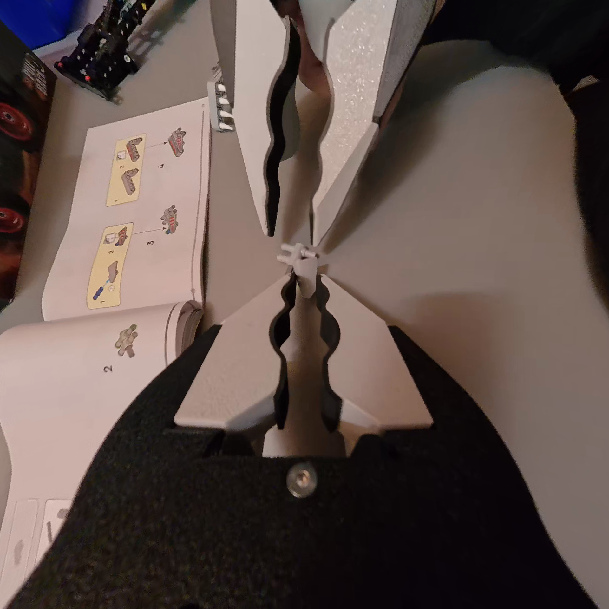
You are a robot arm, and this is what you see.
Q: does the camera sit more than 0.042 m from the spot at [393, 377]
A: Yes.
